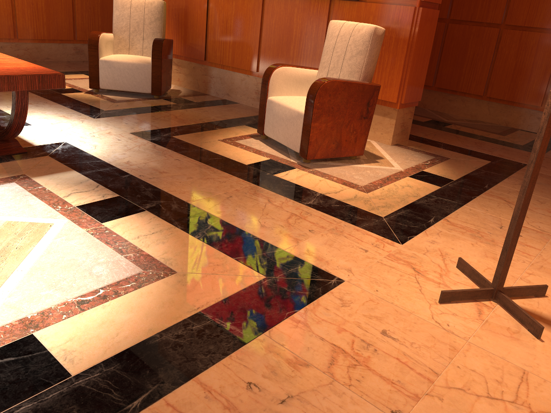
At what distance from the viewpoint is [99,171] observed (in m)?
2.81

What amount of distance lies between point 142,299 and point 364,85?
227cm

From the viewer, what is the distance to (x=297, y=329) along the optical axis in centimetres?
161

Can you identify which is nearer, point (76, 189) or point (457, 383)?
point (457, 383)

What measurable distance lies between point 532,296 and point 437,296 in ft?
1.41

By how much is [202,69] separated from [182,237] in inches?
146

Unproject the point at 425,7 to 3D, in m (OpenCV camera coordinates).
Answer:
(1.20, -1.43, 3.79)

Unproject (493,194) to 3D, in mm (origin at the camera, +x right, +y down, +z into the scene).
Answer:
(1434, 49, 3141)

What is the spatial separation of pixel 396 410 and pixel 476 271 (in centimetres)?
90

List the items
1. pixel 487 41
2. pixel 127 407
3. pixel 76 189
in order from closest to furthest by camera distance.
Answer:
pixel 127 407 < pixel 76 189 < pixel 487 41

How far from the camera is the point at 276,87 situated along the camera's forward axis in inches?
145

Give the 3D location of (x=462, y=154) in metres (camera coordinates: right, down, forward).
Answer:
(1.59, -0.28, 4.06)

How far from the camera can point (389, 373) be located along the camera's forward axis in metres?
1.45

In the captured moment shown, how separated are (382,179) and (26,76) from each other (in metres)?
2.22

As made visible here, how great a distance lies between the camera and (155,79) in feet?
15.9

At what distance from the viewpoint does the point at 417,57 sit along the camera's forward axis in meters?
3.89

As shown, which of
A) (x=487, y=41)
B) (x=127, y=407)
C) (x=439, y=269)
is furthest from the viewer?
(x=487, y=41)

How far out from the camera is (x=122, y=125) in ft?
12.6

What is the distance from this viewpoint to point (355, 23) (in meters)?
3.49

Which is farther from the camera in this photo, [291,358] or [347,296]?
[347,296]

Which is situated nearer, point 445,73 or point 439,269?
point 439,269

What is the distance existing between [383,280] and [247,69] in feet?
11.4

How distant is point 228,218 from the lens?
2.38 metres
